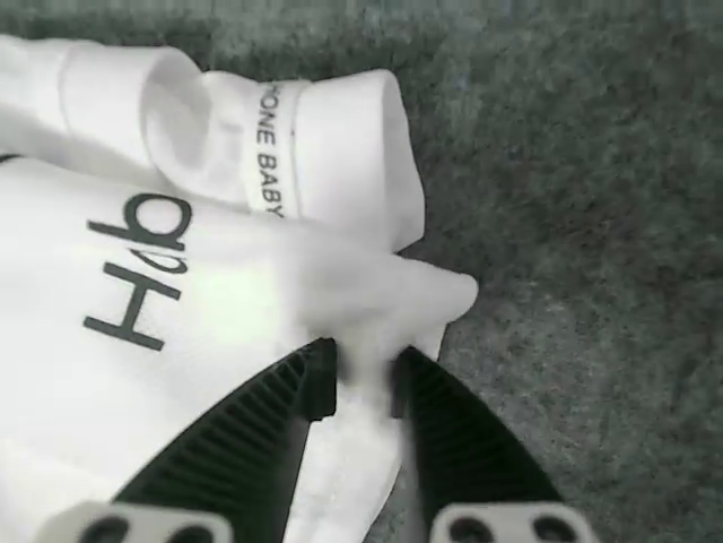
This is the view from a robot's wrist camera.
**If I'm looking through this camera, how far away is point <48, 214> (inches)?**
~4.7in

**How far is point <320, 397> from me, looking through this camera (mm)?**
~120mm

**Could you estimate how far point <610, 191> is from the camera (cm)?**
~13.0cm

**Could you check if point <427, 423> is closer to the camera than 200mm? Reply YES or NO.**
YES

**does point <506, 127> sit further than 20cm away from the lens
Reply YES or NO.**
NO

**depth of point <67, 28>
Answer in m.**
~0.119m

